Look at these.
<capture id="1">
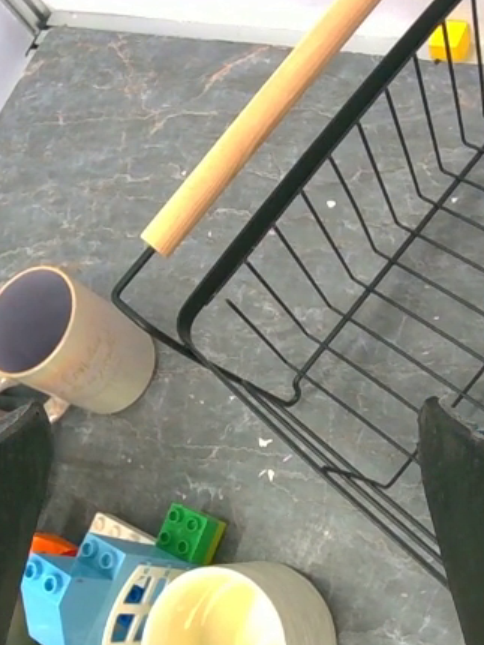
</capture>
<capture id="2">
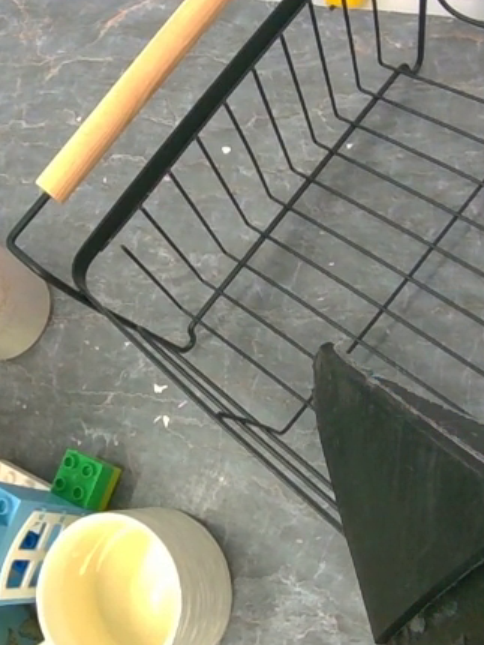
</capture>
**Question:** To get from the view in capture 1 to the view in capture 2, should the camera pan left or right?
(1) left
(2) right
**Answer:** 2

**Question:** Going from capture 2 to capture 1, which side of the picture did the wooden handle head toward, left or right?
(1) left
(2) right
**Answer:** 2

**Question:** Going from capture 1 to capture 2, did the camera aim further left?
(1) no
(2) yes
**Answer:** 1

